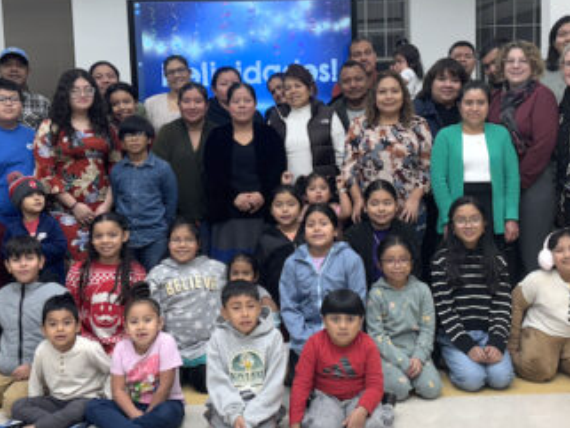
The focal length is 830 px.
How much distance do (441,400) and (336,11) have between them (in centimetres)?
367

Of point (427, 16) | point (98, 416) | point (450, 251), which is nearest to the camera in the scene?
point (98, 416)

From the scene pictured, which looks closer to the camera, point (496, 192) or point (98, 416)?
point (98, 416)

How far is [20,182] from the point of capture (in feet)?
12.5

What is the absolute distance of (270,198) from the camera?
13.0 feet

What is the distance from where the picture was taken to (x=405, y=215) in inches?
152

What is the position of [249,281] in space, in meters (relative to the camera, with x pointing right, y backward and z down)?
(-0.15, -3.55, 0.29)

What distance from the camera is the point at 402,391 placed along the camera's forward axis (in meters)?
3.38

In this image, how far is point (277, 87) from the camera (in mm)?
5154

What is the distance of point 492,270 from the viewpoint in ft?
11.9

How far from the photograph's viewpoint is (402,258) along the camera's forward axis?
3.48 meters

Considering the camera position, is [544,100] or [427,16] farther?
[427,16]

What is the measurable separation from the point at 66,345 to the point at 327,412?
40.9 inches

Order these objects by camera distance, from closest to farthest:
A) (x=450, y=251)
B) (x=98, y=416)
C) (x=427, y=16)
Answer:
(x=98, y=416) → (x=450, y=251) → (x=427, y=16)

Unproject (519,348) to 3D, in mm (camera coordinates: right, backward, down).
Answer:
(1031, -3641, 592)

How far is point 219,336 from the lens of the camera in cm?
314

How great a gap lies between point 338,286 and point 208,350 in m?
0.68

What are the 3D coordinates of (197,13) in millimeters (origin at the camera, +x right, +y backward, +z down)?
(-668, -6322, -1544)

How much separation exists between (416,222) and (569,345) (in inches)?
34.6

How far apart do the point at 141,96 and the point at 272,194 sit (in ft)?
9.48

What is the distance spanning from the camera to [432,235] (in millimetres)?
4020

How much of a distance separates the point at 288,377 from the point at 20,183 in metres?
1.50

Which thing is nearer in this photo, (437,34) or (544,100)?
(544,100)
